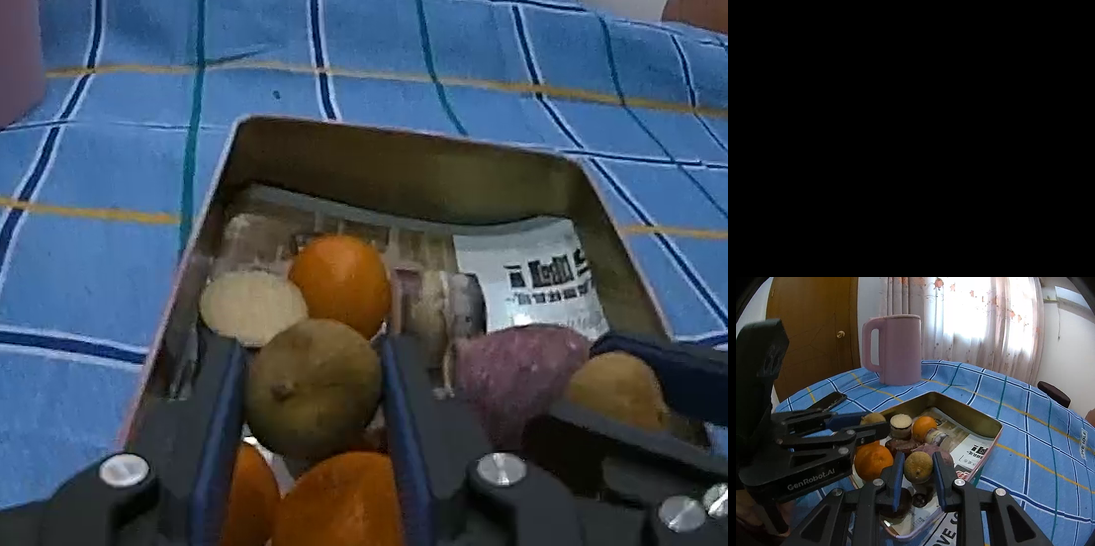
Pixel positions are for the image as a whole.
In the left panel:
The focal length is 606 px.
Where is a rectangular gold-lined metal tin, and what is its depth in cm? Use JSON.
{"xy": [414, 146], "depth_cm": 24.6}
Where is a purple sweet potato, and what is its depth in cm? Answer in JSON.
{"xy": [513, 369], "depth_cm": 14.3}
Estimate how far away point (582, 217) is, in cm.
23.2
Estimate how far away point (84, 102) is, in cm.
33.6
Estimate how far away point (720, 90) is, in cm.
42.0
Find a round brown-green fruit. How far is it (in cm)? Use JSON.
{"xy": [313, 401], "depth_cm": 10.3}
